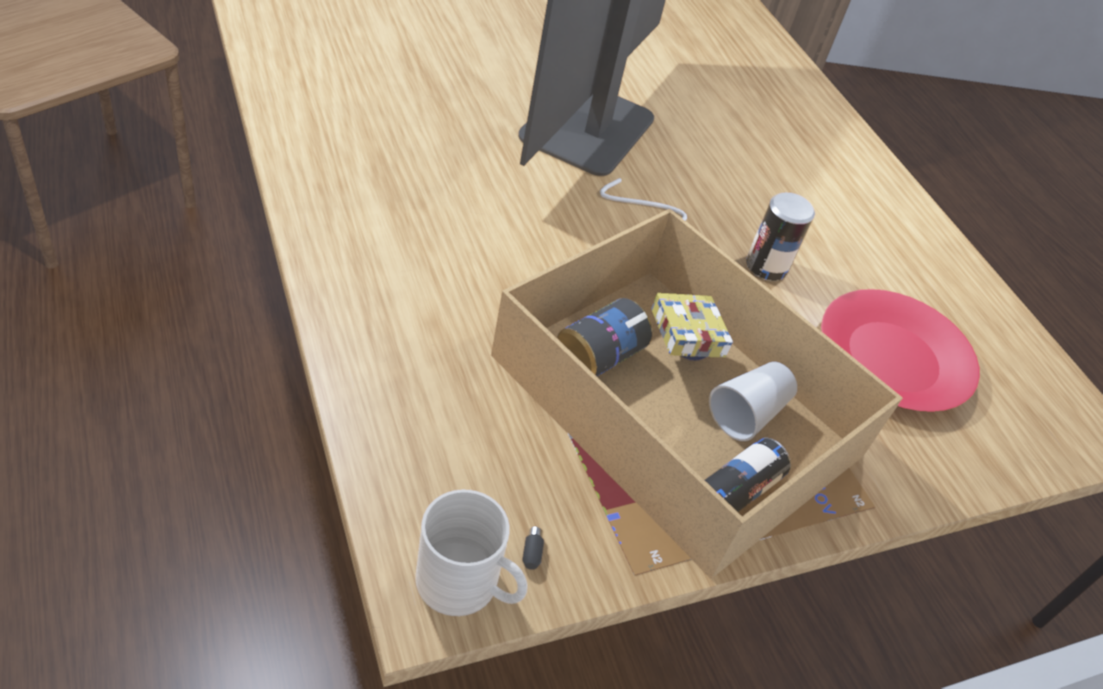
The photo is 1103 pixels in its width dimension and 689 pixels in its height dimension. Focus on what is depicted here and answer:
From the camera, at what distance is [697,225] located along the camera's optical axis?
60.68 inches

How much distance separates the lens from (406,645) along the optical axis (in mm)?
1013

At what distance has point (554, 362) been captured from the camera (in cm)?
118.3

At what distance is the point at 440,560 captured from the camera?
0.970 meters

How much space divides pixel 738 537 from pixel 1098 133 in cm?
328.4

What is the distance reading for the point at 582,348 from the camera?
123.9 centimetres

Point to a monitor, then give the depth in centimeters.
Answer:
[581,71], 148.3 centimeters

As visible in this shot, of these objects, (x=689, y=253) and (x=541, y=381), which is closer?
(x=541, y=381)

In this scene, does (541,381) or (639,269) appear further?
(639,269)

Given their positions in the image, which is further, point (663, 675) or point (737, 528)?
point (663, 675)

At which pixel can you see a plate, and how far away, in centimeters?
[905, 347], 142.5 centimeters

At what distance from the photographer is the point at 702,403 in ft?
4.243

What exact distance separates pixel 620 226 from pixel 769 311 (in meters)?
0.313

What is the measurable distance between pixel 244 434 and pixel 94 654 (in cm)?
54.3

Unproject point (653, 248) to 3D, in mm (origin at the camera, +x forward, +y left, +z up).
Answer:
(1400, -144, 136)

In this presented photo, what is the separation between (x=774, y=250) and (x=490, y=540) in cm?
63.7

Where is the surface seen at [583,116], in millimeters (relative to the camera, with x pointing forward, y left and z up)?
(1670, -54, 384)

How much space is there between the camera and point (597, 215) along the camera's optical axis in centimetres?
151.8

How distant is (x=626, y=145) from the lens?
64.30 inches
